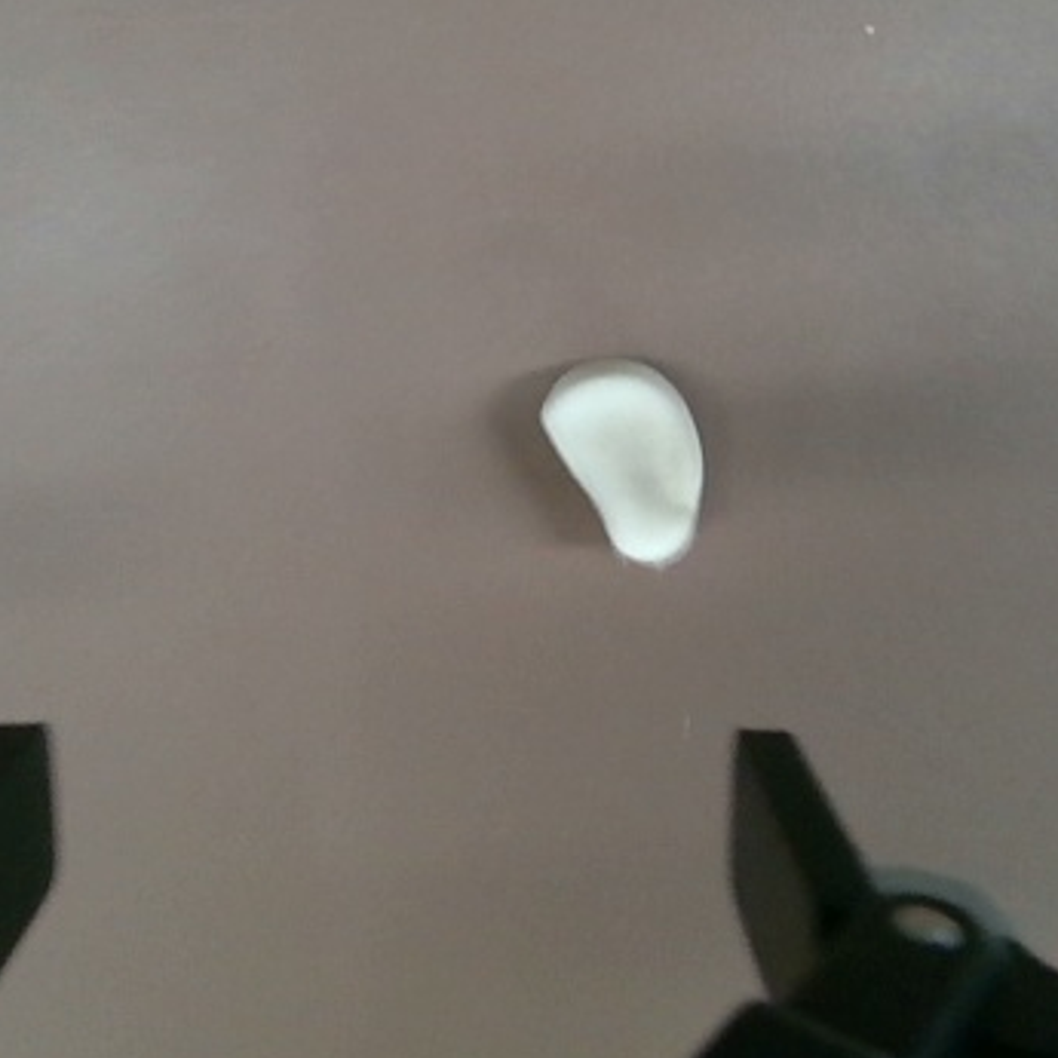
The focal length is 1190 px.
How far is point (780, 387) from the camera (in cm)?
40.4
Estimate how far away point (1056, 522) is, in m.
0.413
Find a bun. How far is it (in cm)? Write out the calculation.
Position in the image: (627, 461)
Opposite edges: (583, 489), (693, 422)
Size in pixels = √((693 − 583)² + (489 − 422)²) = 129 px
Physical size ≈ 4.0 cm
Depth = focal length × physical size / size in pixels = 1190 × 4.0 / 129 = 36.9 cm
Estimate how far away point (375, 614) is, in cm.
41.0
